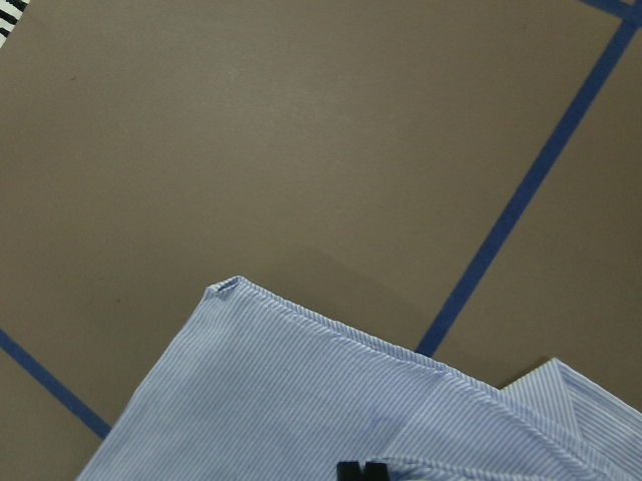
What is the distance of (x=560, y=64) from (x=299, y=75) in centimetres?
16.2

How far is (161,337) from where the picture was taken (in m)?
0.303

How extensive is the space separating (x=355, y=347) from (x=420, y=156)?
122 mm

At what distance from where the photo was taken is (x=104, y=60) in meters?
0.350

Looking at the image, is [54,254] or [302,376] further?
[54,254]

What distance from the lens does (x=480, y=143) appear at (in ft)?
0.916

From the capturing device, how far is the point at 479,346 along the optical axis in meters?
0.261

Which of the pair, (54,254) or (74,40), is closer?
(54,254)

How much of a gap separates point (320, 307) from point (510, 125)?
6.21 inches

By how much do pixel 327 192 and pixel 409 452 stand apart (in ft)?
0.518

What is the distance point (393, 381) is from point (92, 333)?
0.203 meters

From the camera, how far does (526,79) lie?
0.280m

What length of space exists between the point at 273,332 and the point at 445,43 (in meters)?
0.211

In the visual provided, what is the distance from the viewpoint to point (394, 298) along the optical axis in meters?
0.275

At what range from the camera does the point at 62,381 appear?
0.314m

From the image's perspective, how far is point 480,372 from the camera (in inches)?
10.17

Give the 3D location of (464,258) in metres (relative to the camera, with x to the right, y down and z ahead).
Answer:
(0.083, 0.011, 0.270)

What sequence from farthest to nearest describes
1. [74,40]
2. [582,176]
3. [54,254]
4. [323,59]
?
[74,40] > [54,254] > [323,59] > [582,176]

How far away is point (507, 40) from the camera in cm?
28.6

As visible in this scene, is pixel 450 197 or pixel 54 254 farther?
pixel 54 254

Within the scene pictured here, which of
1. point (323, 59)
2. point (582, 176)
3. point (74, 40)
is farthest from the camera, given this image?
point (74, 40)

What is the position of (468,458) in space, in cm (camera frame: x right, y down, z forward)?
(7.7, 11.5, 24.3)

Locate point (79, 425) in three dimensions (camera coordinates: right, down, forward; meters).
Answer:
(-0.160, 0.123, 0.305)
